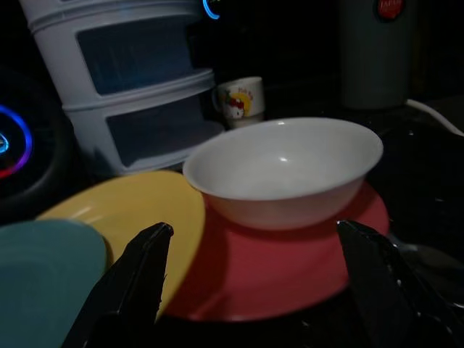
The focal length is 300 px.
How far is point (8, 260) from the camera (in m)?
0.230
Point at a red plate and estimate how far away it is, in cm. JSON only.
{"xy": [276, 264], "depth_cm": 20.1}
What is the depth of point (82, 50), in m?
0.342
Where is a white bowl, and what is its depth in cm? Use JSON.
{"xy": [283, 170], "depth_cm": 29.9}
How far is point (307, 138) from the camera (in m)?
0.292
